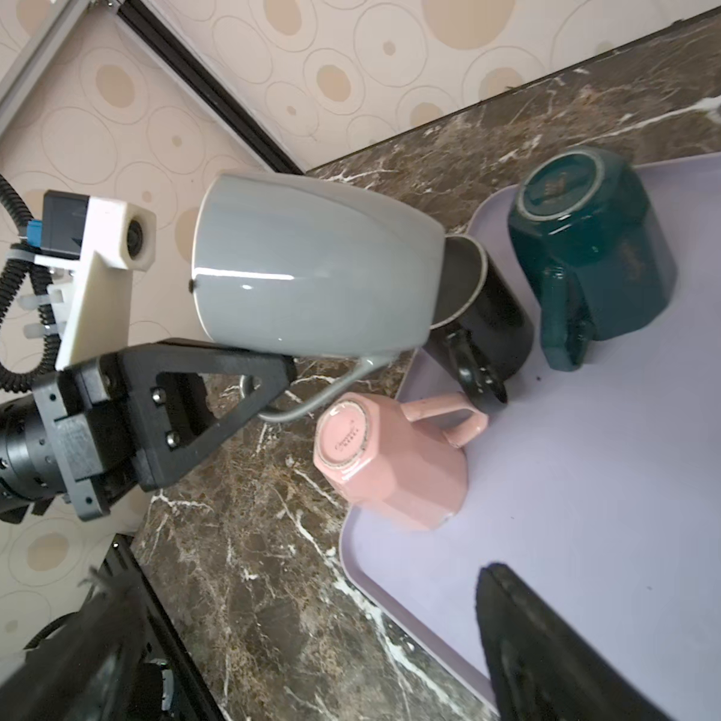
estimated depth of the dark green mug located at 592,251 ... 0.236 m
the dark green mug located at 592,251 major axis length ... 0.124 m
the black mug located at 480,341 depth estimate ... 0.289 m
